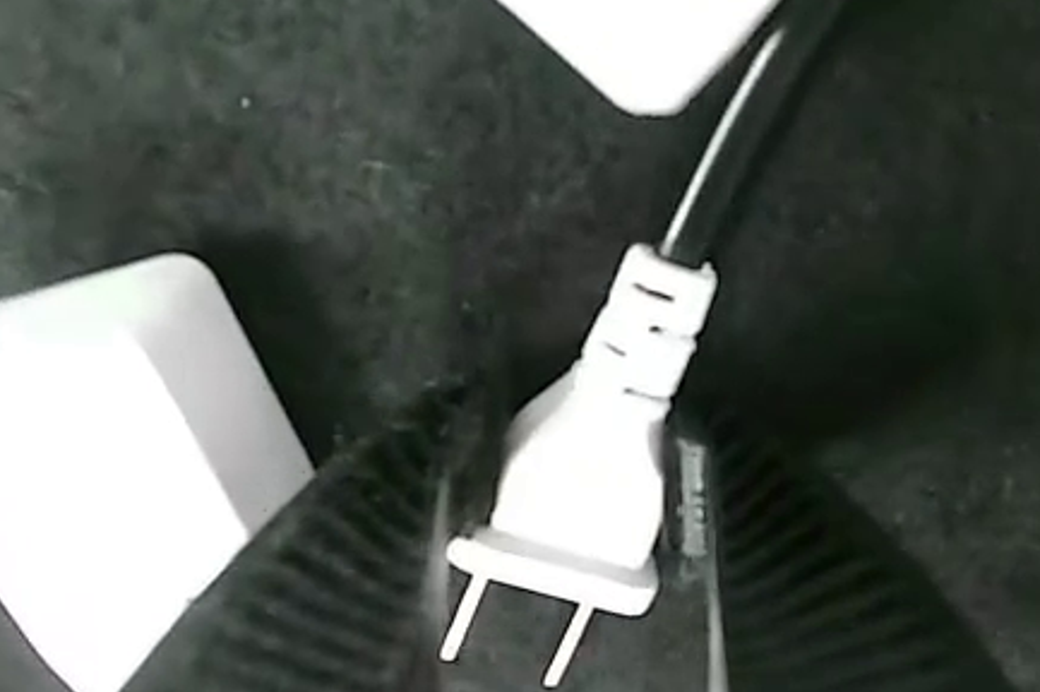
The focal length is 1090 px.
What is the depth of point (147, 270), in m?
0.114
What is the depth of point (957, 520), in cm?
11.7
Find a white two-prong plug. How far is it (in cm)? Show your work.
Pixel: (584, 488)
Opposite edges: (547, 593), (644, 246)
Span in the image = √((644 − 547)² + (593 − 246)²) = 360 px
Physical span ≈ 3.8 cm
Depth = focal length × physical span / span in the image = 1090 × 3.8 / 360 = 11.5 cm
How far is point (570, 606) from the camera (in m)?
0.132
